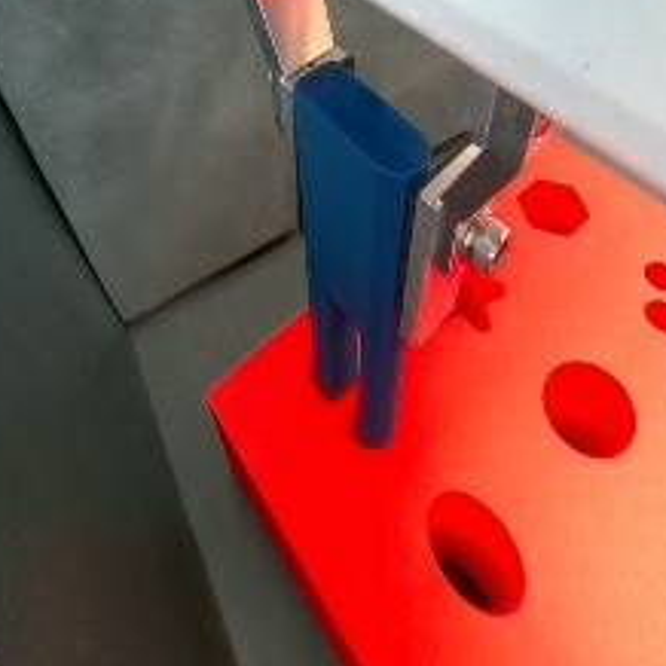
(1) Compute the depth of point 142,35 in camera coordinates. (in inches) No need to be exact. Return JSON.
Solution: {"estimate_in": 11}
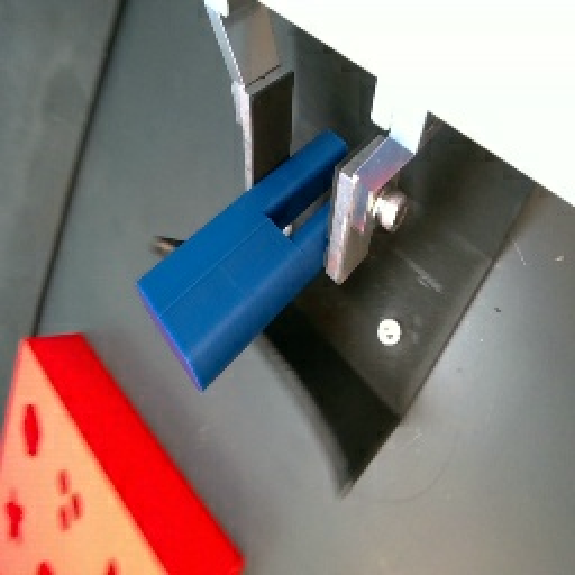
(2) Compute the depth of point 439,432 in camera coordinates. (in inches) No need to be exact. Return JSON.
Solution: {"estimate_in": 7}
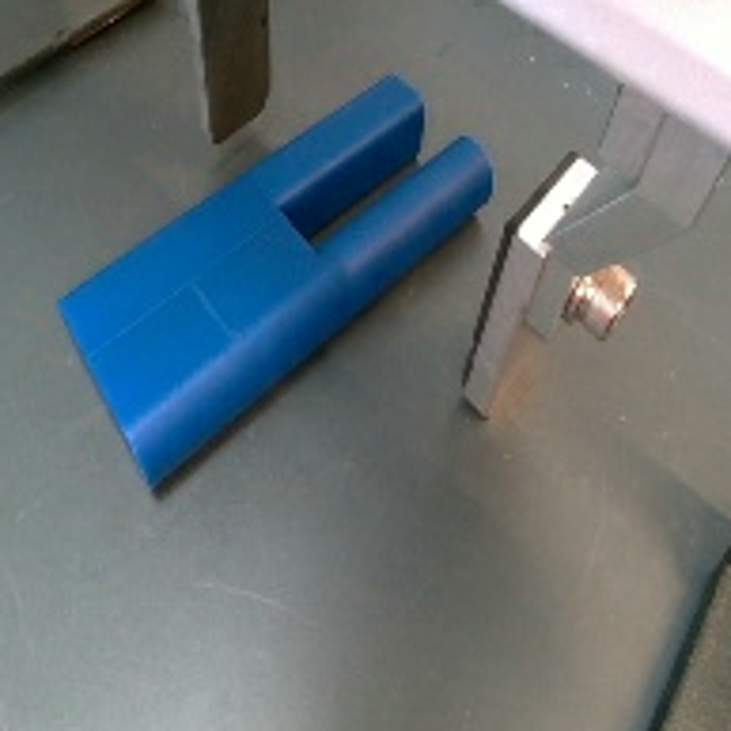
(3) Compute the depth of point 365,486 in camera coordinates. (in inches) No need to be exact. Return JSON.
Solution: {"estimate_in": 5}
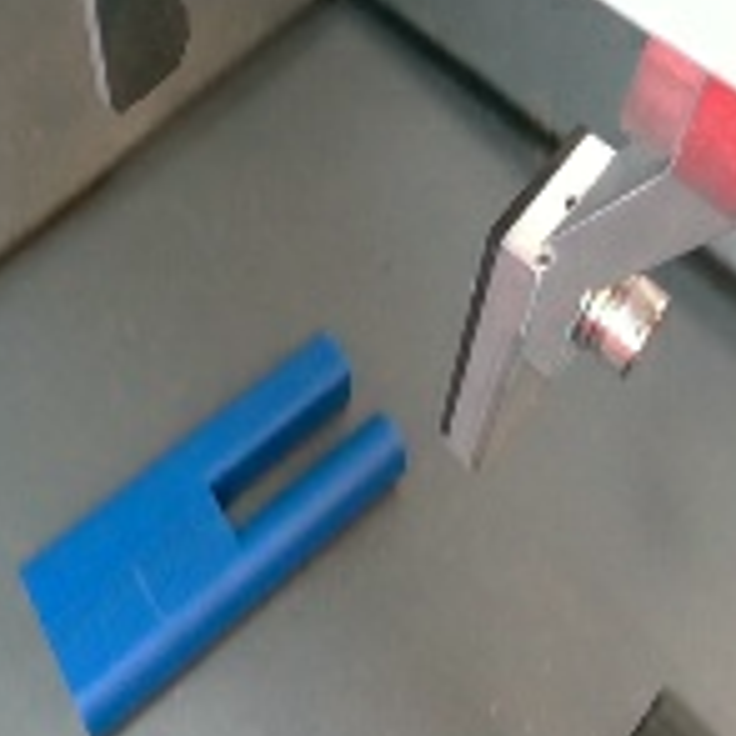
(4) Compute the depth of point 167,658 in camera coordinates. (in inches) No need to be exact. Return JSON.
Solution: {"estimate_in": 7}
